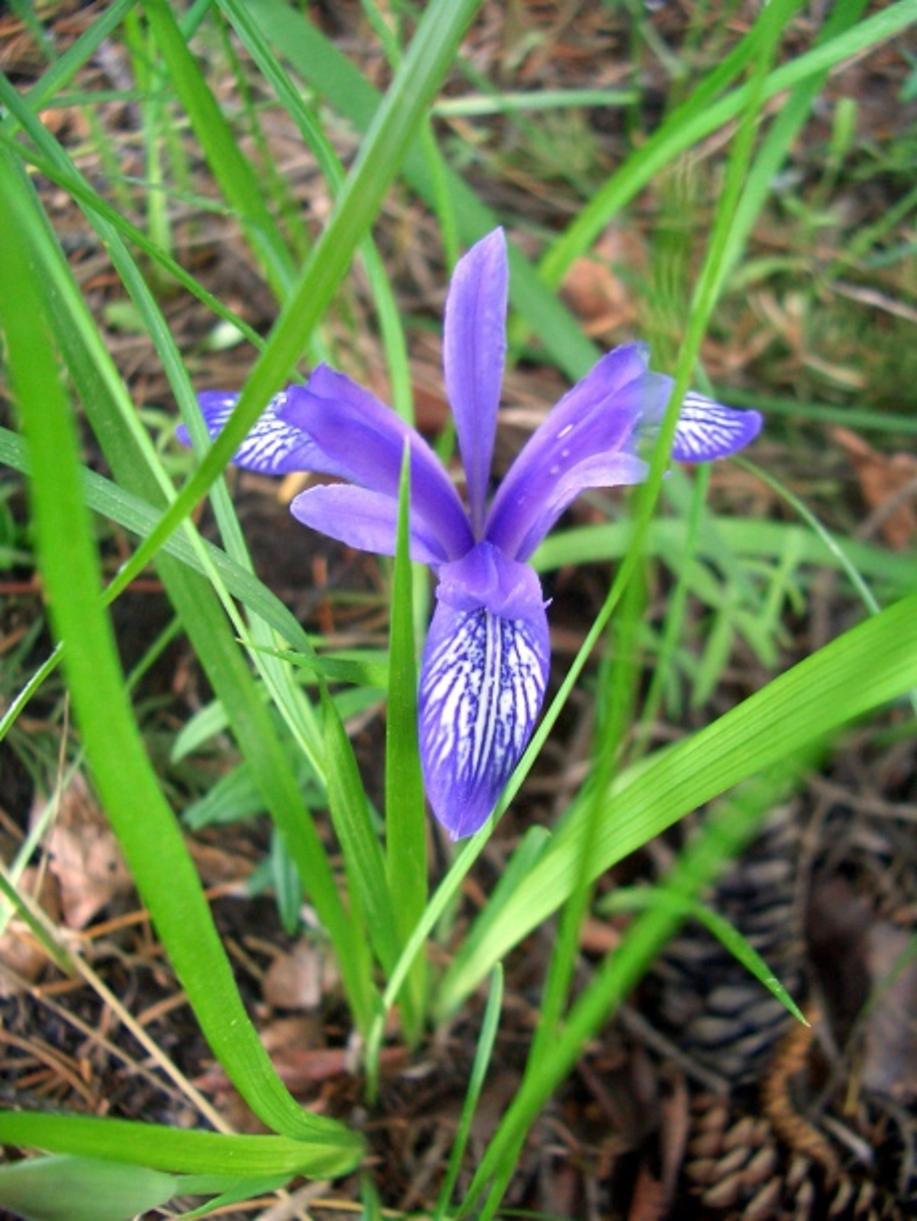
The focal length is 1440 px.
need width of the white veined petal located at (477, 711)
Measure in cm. Roughly 1.1 cm.
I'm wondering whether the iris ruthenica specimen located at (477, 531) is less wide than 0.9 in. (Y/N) N
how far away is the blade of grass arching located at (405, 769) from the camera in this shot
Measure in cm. Looks like 12.6 cm.
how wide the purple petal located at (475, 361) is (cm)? Around 0.6 cm across.
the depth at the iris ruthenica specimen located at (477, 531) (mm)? Close to 155 mm.
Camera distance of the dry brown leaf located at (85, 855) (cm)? I'd say 17.3 cm.
